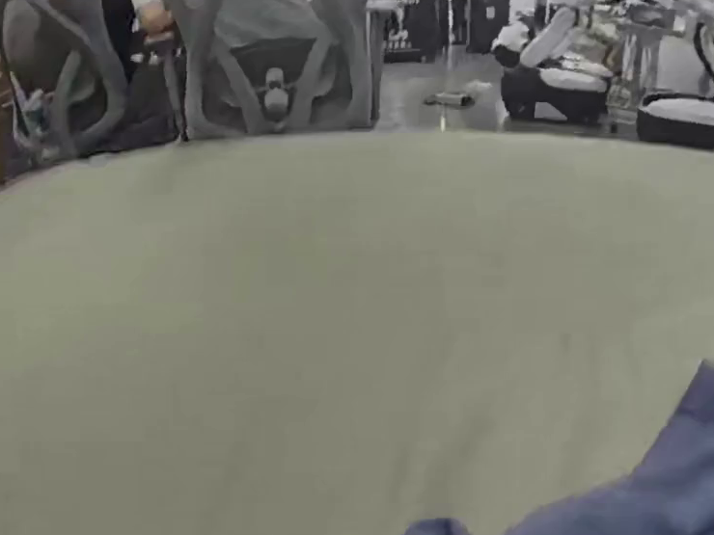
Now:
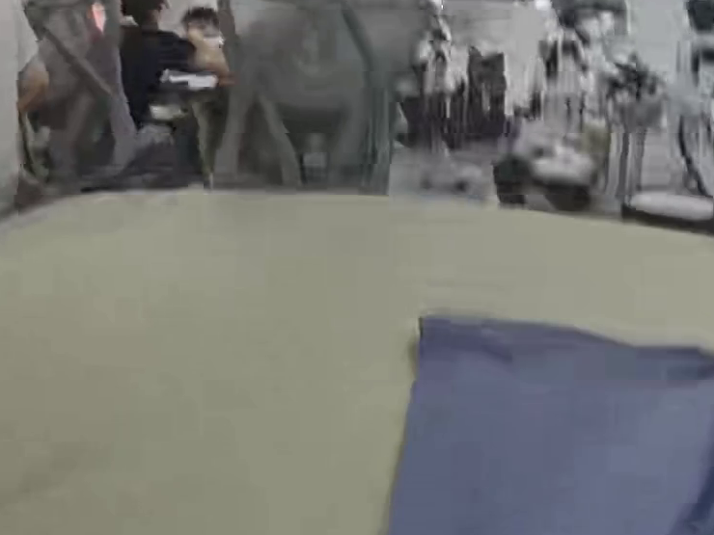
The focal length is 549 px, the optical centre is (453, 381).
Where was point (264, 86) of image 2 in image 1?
[215, 30]
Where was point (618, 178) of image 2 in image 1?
[633, 85]
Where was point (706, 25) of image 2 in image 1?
out of view
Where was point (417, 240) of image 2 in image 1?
[391, 193]
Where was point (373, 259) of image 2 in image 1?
[333, 227]
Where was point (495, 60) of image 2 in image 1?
out of view
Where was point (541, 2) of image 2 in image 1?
out of view
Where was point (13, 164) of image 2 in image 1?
out of view
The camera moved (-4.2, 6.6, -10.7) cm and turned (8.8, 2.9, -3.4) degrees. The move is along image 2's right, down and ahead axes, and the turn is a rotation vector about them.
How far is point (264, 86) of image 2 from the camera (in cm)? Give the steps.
Match in image 1: (215, 30)
Lens distortion: too large to triangulate
Estimated depth ≈ 114.4 cm
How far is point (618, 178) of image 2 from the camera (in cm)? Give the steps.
Match in image 1: (633, 85)
Lens distortion: too large to triangulate
Estimated depth ≈ 372.7 cm
